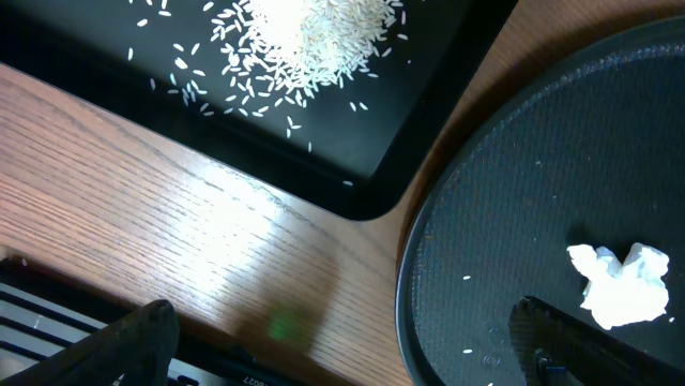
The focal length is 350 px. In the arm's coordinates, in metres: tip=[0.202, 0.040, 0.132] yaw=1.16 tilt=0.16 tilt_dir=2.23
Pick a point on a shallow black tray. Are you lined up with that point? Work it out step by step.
Shallow black tray: at (67, 39)
Where the gripper would land: (327, 182)
Offset right in the image ≈ -0.146 m
Offset up in the image ≈ 0.083 m
Image right, in the arm's axes = (cos(yaw), sin(yaw)) = (cos(1.16), sin(1.16)) = (0.399, 0.917)
Image up, in the arm's axes = (-sin(yaw), cos(yaw)) = (-0.917, 0.399)
Move = offset right × image right + offset up × image up = -0.146 × (0.399, 0.917) + 0.083 × (-0.917, 0.399) = (-0.134, -0.101) m
Goal = tip + move = (0.202, 0.040) + (-0.134, -0.101) = (0.068, -0.061) m
Length of the move = √((-0.134)² + (-0.101)²) = 0.168 m
Lined up (within 0.02 m)? 0.168 ≥ 0.02, so no
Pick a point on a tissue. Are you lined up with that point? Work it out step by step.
Tissue: at (626, 293)
Where the gripper would land: (327, 182)
Offset right in the image ≈ 0.215 m
Offset up in the image ≈ -0.081 m
Image right, in the arm's axes = (cos(yaw), sin(yaw)) = (cos(1.16), sin(1.16)) = (0.399, 0.917)
Image up, in the arm's axes = (-sin(yaw), cos(yaw)) = (-0.917, 0.399)
Move = offset right × image right + offset up × image up = 0.215 × (0.399, 0.917) + (-0.081) × (-0.917, 0.399) = (0.160, 0.165) m
Goal = tip + move = (0.202, 0.040) + (0.160, 0.165) = (0.362, 0.205) m
Length of the move = √(0.160² + 0.165²) = 0.230 m
Lined up (within 0.02 m)? 0.230 ≥ 0.02, so no
